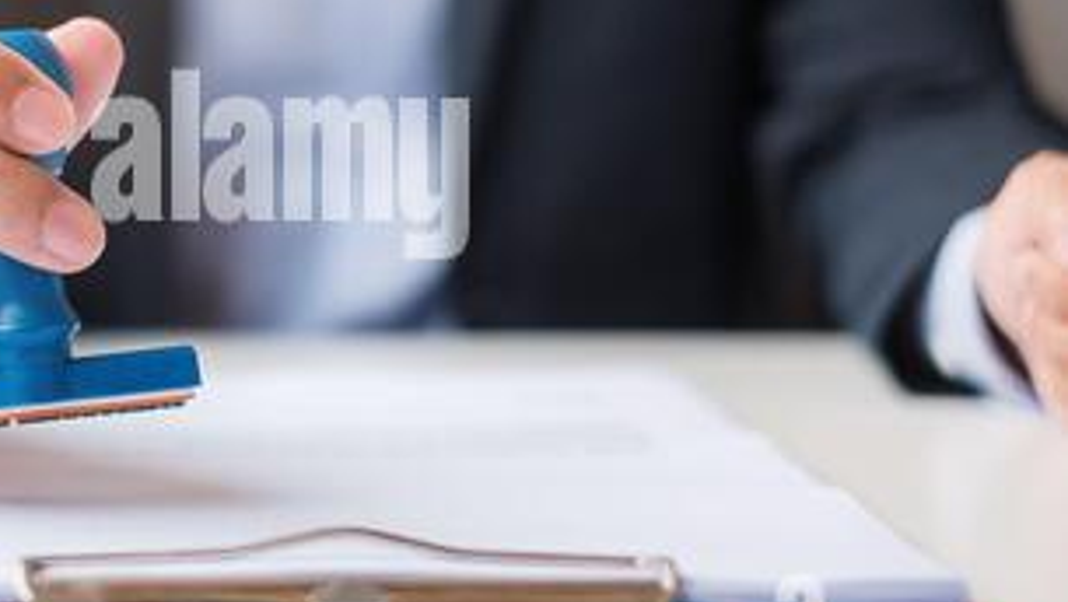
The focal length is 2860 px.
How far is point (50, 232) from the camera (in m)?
0.547
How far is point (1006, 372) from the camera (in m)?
0.719
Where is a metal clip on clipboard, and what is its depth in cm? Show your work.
Pixel: (348, 586)
Edges: (19, 586), (677, 586)
Size in pixels = 677 − 19 = 658 px
True size ≈ 11.4 cm
Distance = focal length × true size ÷ size in pixels = 2860 × 11.4 ÷ 658 = 49.6 cm
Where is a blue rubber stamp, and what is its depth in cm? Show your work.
Pixel: (33, 344)
Edges: (19, 421), (47, 36)
Size in pixels = √((47 − 19)² + (421 − 36)²) = 386 px
True size ≈ 7.3 cm
Distance = focal length × true size ÷ size in pixels = 2860 × 7.3 ÷ 386 = 54.1 cm
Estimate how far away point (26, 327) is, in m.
0.546
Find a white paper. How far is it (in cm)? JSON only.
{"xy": [358, 481], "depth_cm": 57.9}
